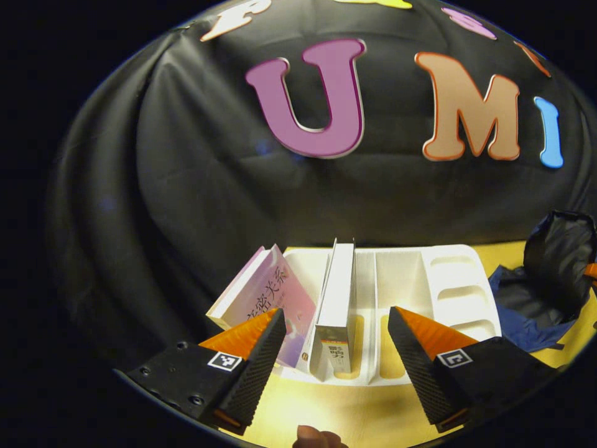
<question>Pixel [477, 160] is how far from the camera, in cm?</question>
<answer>About 30.7 cm</answer>
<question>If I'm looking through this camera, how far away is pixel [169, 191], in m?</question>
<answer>About 0.458 m</answer>
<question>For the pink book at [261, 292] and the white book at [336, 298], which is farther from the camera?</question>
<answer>The pink book</answer>
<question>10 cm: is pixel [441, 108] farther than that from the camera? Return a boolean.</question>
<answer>True</answer>
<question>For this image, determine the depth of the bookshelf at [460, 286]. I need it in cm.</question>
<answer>About 20.7 cm</answer>
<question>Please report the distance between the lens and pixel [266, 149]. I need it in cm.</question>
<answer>About 47.4 cm</answer>
